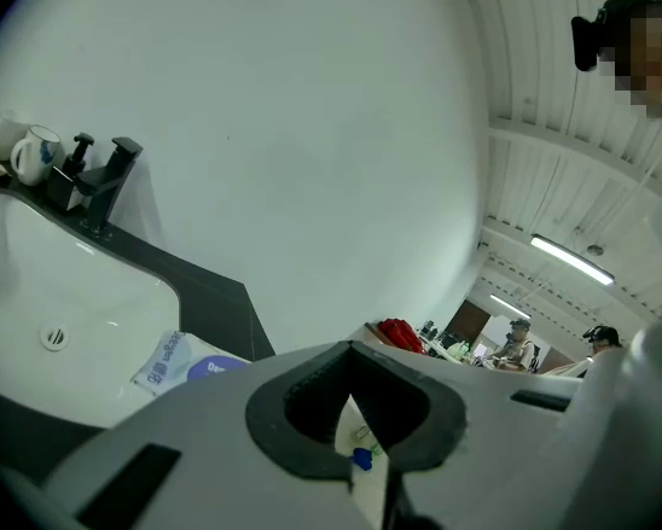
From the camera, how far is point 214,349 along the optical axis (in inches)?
9.13

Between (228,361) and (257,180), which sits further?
(257,180)

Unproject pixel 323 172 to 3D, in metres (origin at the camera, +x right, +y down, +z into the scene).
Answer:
(-0.027, -0.282, 0.513)

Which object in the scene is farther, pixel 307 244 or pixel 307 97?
pixel 307 244

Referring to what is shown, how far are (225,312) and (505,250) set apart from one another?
4708mm

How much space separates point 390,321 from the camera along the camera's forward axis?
4.187 feet

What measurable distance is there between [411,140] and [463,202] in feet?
3.833

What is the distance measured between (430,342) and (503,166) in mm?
2606

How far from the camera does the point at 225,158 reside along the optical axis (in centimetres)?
34.9

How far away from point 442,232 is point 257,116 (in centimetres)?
152.8

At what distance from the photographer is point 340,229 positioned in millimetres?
670

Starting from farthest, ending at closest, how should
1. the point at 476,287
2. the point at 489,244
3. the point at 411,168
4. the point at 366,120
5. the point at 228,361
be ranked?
the point at 476,287
the point at 489,244
the point at 411,168
the point at 366,120
the point at 228,361

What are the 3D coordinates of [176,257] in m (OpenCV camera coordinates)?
(-0.380, -0.014, 0.380)

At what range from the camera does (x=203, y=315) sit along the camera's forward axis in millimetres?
311

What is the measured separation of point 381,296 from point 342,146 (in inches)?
36.57

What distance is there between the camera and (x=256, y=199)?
44.3 cm

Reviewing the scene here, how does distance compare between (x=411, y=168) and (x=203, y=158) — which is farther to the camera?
(x=411, y=168)

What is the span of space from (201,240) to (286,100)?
1.334 feet

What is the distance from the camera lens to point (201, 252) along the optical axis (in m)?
0.418

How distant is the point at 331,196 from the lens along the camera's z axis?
1.884ft

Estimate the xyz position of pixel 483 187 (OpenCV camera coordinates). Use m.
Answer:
(1.888, -0.952, 1.706)

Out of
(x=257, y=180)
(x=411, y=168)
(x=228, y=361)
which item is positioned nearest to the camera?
(x=228, y=361)

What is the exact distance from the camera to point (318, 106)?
0.395 m
